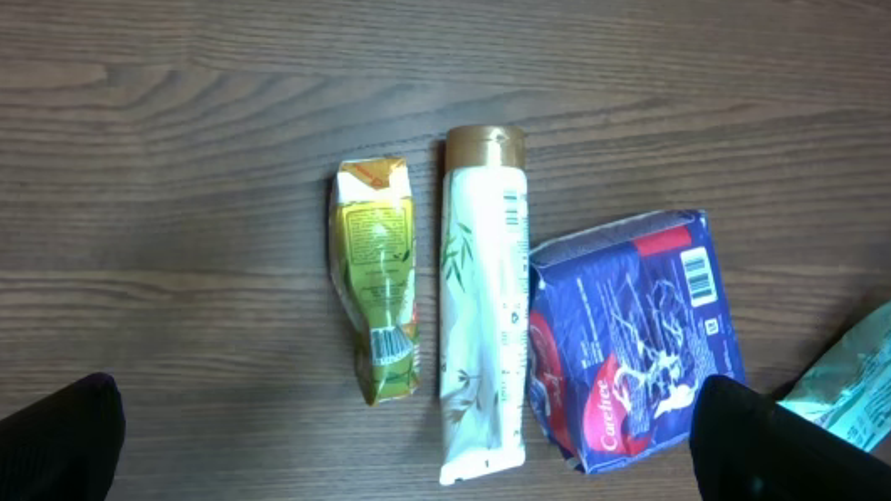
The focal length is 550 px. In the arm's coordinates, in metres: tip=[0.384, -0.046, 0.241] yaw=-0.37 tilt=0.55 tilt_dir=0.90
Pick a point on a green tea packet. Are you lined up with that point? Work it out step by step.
Green tea packet: pixel (868, 381)
Where the gripper would land: (323, 295)
Gap right in the picture ≈ 0.362 m
Gap up in the picture ≈ -0.057 m
Picture right, in the arm's axes = (cos(yaw), sin(yaw)) = (cos(-0.37), sin(-0.37)) = (0.932, -0.362)
Picture up, in the arm's axes = (-sin(yaw), cos(yaw)) = (0.362, 0.932)
Move = gap right * picture right + gap up * picture up = 0.362 * (0.932, -0.362) + (-0.057) * (0.362, 0.932) = (0.317, -0.184) m
New position = tip + move = (0.384, -0.046) + (0.317, -0.184) = (0.701, -0.230) m
Length of the move = sqrt(0.317^2 + (-0.184)^2) = 0.367 m
Lined up (within 0.02 m)? 0.367 >= 0.02, so no
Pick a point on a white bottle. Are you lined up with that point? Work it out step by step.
White bottle: pixel (484, 230)
Where the gripper would land: (323, 295)
Gap right in the picture ≈ 0.087 m
Gap up in the picture ≈ 0.040 m
Picture right, in the arm's axes = (cos(yaw), sin(yaw)) = (cos(-0.37), sin(-0.37)) = (0.932, -0.362)
Picture up, in the arm's axes = (-sin(yaw), cos(yaw)) = (0.362, 0.932)
Move = gap right * picture right + gap up * picture up = 0.087 * (0.932, -0.362) + 0.040 * (0.362, 0.932) = (0.096, 0.006) m
New position = tip + move = (0.384, -0.046) + (0.096, 0.006) = (0.480, -0.040) m
Length of the move = sqrt(0.096^2 + 0.006^2) = 0.096 m
Lined up (within 0.02 m)? 0.096 >= 0.02, so no
